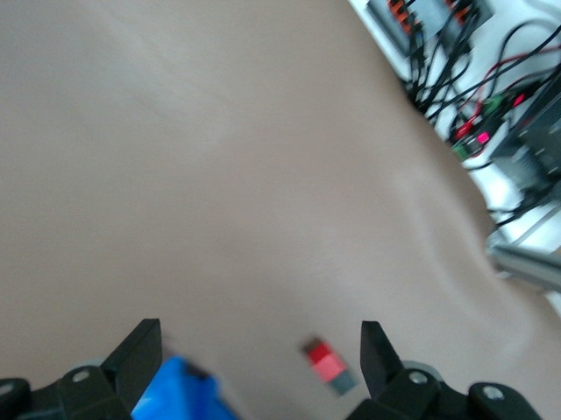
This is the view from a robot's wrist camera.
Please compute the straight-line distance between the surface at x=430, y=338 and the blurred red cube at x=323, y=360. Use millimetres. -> 183 millimetres
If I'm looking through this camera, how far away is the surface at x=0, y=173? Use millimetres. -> 416 millimetres
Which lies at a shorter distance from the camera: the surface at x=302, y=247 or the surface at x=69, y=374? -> The surface at x=69, y=374
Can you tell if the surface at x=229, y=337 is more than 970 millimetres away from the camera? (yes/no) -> No
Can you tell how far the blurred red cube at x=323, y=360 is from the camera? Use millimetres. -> 451 millimetres
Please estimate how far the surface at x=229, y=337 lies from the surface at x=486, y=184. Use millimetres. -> 430 millimetres
